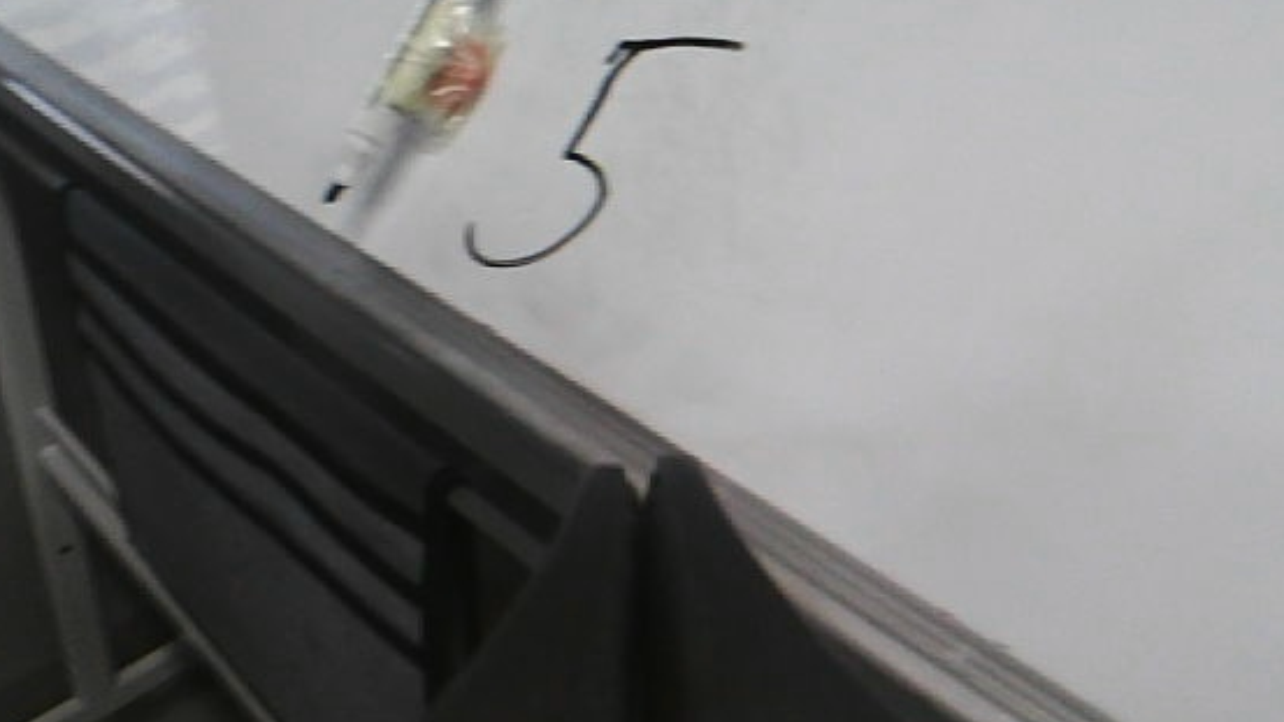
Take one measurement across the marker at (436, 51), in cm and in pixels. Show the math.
Actual size ≈ 3.2 cm
Opposite edges: (406, 34), (486, 81)
Apparent size = sqrt((486 - 406)^2 + (81 - 34)^2) = 93 px
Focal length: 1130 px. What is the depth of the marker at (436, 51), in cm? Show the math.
Depth = focal length * actual size / apparent size = 1130 * 3.2 / 93 = 38.9 cm
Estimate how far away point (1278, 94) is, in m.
0.265
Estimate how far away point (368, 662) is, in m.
0.593
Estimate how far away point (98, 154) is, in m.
0.537
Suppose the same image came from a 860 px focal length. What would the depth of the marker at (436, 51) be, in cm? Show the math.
Depth = focal length * actual size / apparent size = 860 * 3.2 / 93 = 29.6 cm
